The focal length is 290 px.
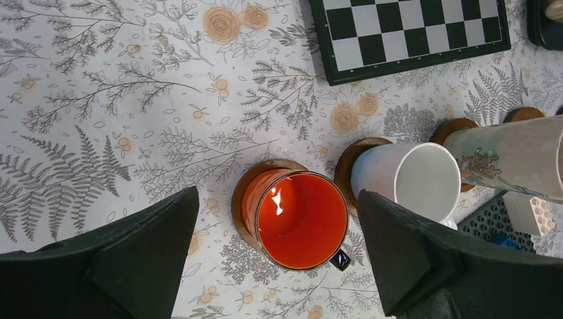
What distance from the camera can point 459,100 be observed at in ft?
1.398

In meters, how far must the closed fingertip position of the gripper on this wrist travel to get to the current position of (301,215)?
0.188

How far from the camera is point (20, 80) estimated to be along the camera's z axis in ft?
0.843

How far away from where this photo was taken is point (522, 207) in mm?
426

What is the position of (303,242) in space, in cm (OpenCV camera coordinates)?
(2.1, 8.3, 29.5)

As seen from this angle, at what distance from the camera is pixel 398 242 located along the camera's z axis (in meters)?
0.102

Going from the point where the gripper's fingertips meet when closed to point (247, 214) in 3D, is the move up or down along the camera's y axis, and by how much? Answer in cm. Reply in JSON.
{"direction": "down", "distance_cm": 3.2}

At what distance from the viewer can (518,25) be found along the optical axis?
1.514 feet

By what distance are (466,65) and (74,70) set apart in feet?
1.660

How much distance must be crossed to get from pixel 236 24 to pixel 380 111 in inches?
8.30

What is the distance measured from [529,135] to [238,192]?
316mm

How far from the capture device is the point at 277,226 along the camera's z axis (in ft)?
1.070

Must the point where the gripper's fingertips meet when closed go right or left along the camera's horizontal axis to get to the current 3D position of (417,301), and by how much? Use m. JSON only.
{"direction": "right", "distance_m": 0.044}

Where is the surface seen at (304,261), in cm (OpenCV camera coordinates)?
(1.9, 8.9, 25.7)

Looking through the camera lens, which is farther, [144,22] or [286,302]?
[286,302]

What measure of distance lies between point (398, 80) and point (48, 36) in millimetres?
397

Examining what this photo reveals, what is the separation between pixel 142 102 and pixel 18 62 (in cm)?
10.6

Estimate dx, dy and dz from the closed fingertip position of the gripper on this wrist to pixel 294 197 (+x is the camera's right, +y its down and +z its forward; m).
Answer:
(0.016, 0.022, 0.182)

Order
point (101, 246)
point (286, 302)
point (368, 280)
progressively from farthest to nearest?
point (368, 280) > point (286, 302) > point (101, 246)

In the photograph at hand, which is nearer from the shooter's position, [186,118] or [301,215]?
[186,118]

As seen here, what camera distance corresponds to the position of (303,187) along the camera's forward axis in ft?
1.066

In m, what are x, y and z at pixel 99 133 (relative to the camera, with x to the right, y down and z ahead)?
(-0.180, -0.029, 0.278)

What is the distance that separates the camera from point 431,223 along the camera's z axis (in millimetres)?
98

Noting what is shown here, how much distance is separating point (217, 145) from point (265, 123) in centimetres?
6.1

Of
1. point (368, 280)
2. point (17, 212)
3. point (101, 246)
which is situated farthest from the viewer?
point (368, 280)

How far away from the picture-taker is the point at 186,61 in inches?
11.86

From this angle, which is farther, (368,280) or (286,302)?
(368,280)
